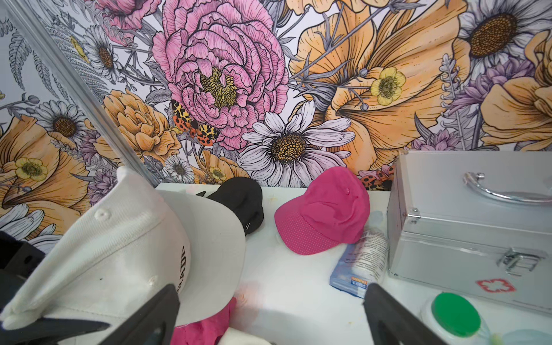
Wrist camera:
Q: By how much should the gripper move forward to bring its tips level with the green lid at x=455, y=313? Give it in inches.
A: 2.8
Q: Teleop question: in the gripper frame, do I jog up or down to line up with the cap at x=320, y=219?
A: down
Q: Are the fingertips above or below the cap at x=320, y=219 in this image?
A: below
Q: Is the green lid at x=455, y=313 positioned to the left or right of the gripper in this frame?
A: right
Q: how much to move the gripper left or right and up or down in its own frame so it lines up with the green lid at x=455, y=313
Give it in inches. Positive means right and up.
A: (8.2, -5.3)
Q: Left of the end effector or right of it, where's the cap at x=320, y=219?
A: right
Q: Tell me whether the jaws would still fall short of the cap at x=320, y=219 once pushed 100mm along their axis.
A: yep
